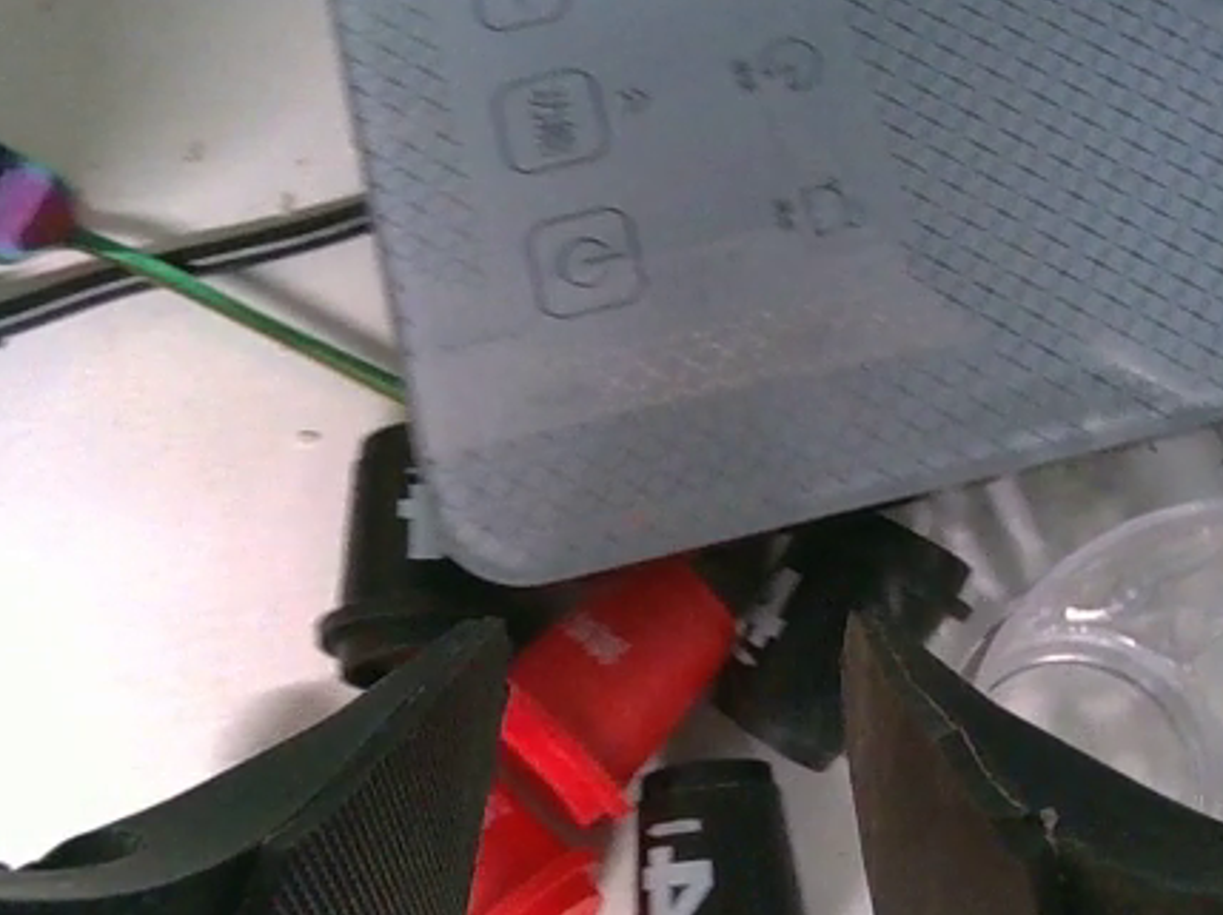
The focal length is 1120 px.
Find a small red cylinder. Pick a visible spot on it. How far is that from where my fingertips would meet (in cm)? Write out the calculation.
Where the fingertips would meet: at (632, 653), depth: about 14.9 cm
Small red cylinder: at (605, 682), depth: about 18.3 cm
Ahead = object depth - fingertip depth = 18.3 - 14.9 = 3.4 cm
Right of the fingertips: about -0.6 cm
Down from the fingertips: about 0.9 cm
Distance = sqrt(ahead^2 + right^2 + down^2) = sqrt(3.4^2 + (-0.6)^2 + 0.9^2) = 3.6 cm
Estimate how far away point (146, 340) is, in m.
0.23
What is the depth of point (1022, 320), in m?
0.17
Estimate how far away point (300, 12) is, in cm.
23.7
